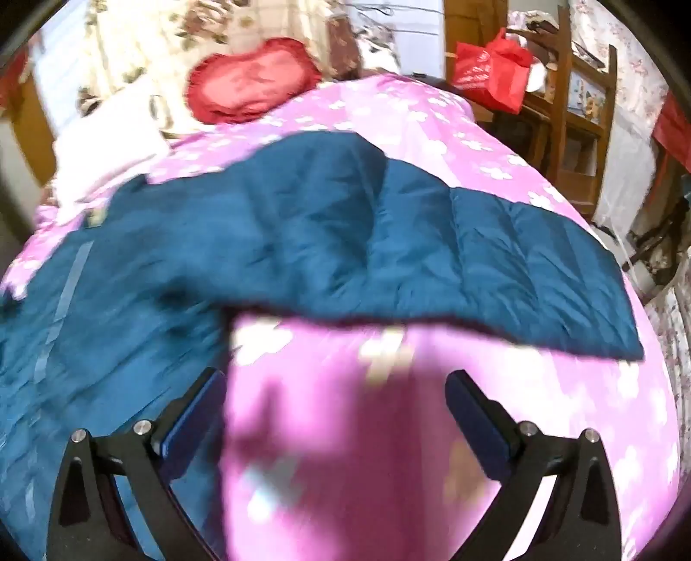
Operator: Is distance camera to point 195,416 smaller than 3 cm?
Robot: no
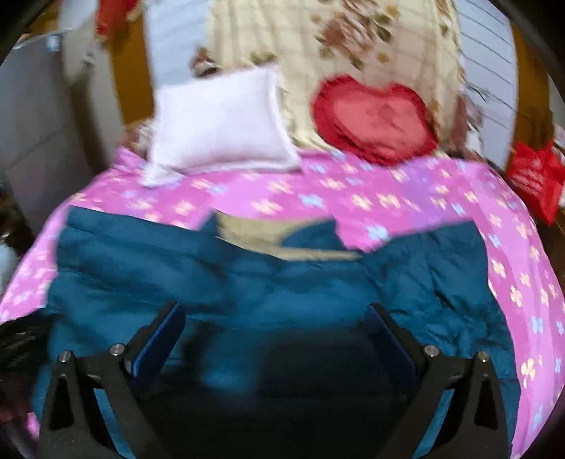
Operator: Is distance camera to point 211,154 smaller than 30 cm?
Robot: no
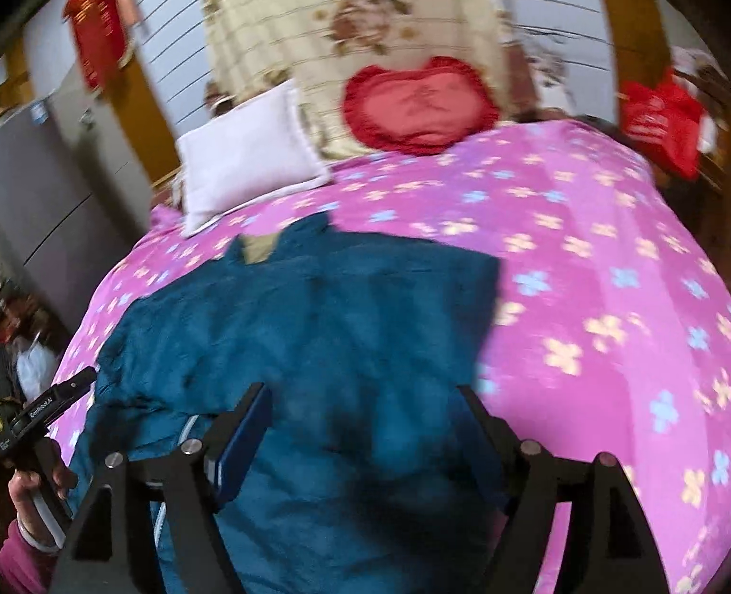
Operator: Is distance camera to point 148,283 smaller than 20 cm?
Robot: no
